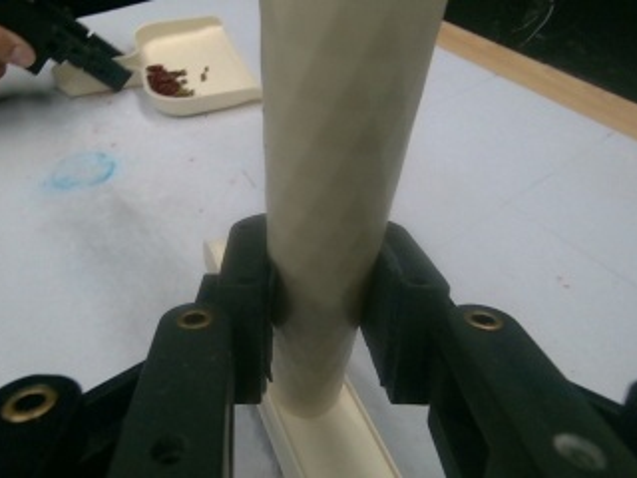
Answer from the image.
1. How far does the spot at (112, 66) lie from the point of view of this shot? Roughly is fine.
about 38cm
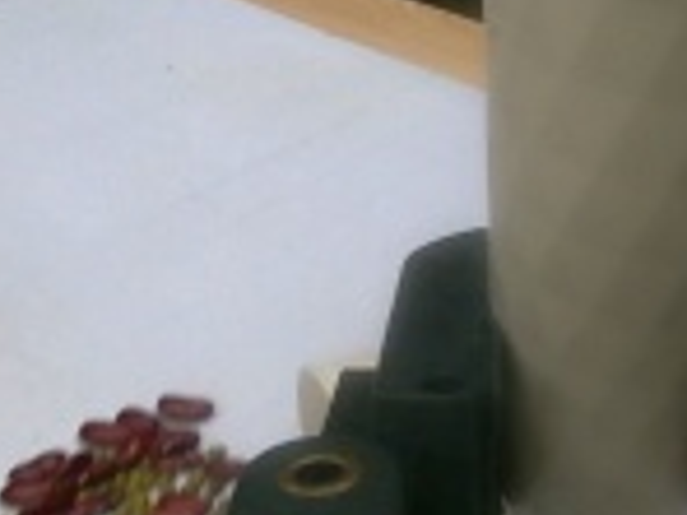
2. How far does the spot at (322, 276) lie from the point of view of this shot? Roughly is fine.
about 38cm
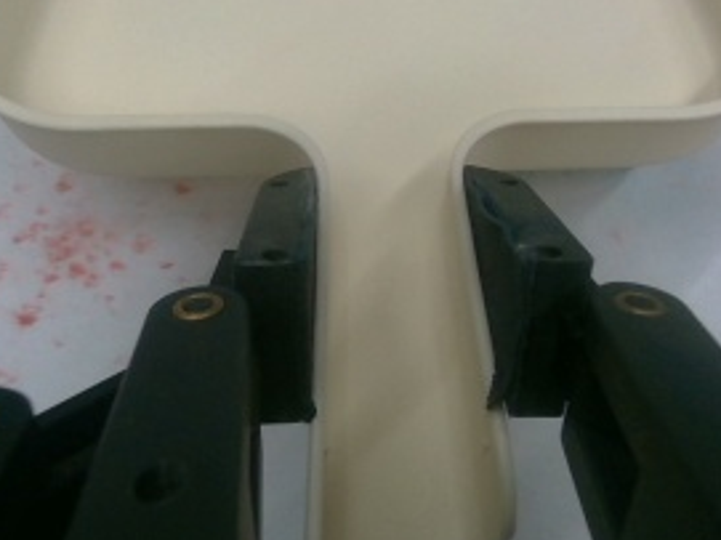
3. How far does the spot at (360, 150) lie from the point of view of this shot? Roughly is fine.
about 12cm
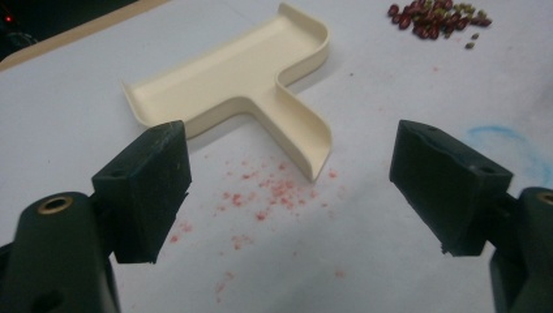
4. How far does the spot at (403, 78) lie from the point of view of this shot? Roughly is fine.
about 22cm
